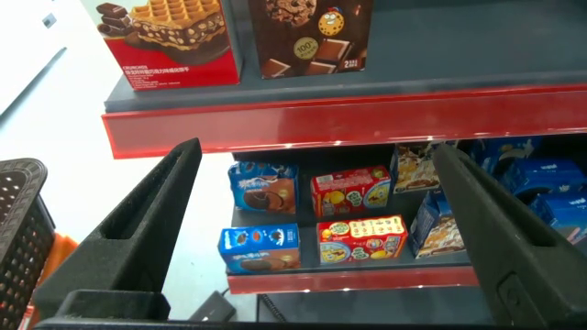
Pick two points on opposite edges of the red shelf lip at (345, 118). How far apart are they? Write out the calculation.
Actual size: about 3.9 cm
Edges: (344, 98), (347, 145)
Size in the image = sqrt((347 - 344)^2 + (145 - 98)^2) = 47 px
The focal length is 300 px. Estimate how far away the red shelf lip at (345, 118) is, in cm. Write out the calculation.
Depth = focal length * actual size / size in the image = 300 * 3.9 / 47 = 24.9 cm
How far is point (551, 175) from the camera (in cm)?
49.0
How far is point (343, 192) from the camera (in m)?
0.550
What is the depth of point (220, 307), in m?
0.974
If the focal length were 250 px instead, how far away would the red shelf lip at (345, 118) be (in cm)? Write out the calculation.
Depth = focal length * actual size / size in the image = 250 * 3.9 / 47 = 20.7 cm
